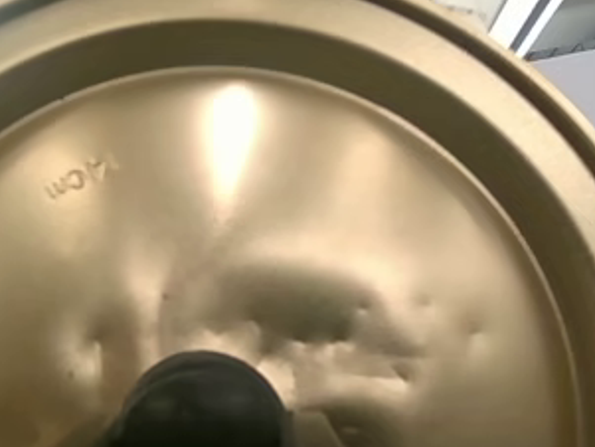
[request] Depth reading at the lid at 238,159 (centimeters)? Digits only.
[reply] 15.4
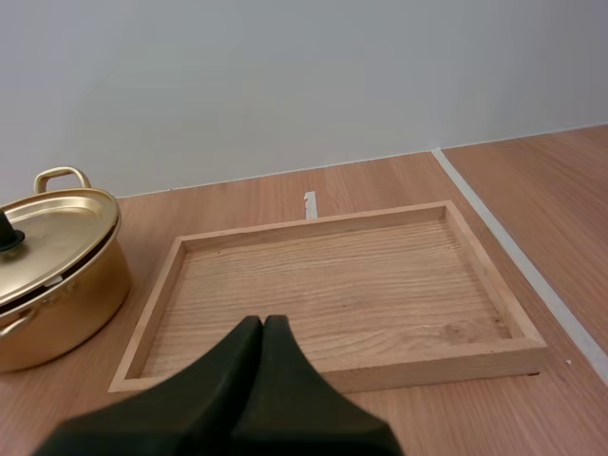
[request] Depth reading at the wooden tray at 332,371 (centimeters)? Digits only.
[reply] 21.5
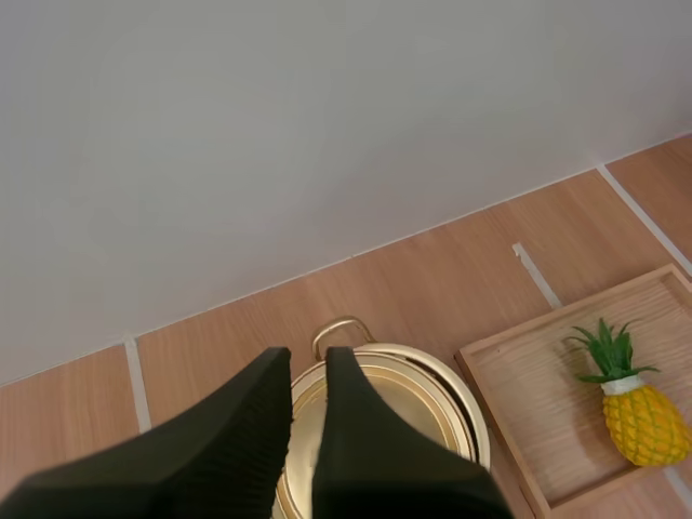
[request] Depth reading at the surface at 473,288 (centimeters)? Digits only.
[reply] 48.2
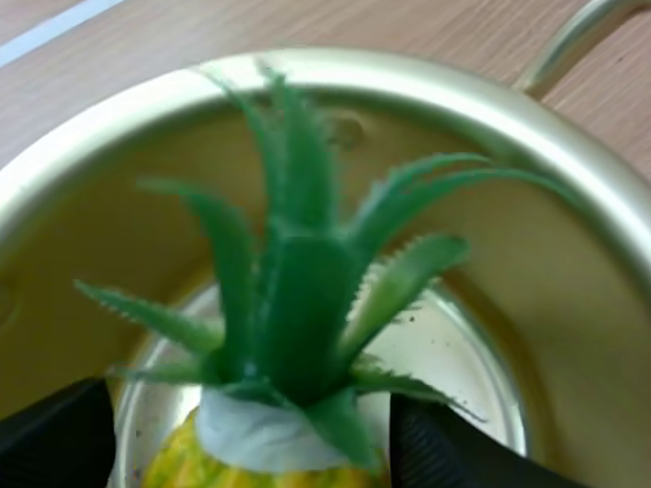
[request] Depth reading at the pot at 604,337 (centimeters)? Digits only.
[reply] 11.0
